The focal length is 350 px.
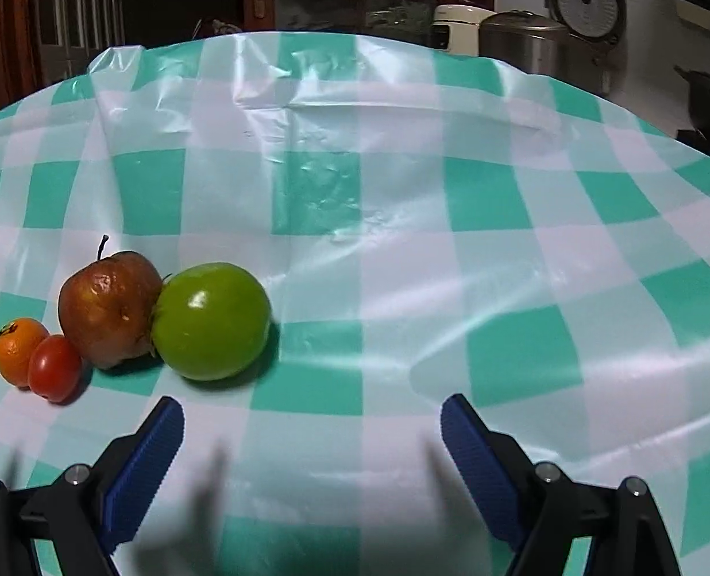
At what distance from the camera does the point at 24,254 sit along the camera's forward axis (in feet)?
0.619

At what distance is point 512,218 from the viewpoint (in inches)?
8.61

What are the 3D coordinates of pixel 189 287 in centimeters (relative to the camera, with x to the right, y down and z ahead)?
(-7.8, -0.1, 15.5)

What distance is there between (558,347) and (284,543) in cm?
15.9

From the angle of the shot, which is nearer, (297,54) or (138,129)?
(138,129)

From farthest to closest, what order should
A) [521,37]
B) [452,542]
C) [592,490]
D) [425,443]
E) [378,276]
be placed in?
[521,37], [378,276], [425,443], [452,542], [592,490]

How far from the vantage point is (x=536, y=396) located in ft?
0.503

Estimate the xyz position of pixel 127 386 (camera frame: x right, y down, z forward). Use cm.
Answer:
(-12.8, 5.5, 16.5)

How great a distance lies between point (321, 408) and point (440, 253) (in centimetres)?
11.6

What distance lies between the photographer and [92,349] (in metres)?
0.147

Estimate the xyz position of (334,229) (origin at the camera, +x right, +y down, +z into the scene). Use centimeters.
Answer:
(-1.3, -3.7, 22.2)

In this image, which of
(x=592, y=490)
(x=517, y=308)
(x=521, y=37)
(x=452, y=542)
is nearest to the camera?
(x=592, y=490)

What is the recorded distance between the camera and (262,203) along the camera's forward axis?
0.213 metres

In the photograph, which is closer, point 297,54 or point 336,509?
point 336,509

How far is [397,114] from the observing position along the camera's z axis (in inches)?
8.72

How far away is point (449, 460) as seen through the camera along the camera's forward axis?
0.149 m

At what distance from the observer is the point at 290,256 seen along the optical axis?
0.712 feet

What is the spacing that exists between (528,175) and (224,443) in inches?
10.20

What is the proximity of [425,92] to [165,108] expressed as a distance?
0.595 ft

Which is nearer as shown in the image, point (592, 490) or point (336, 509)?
point (592, 490)

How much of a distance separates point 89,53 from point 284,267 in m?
1.991

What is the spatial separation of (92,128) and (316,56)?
180 mm

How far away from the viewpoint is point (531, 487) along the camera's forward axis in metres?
0.068
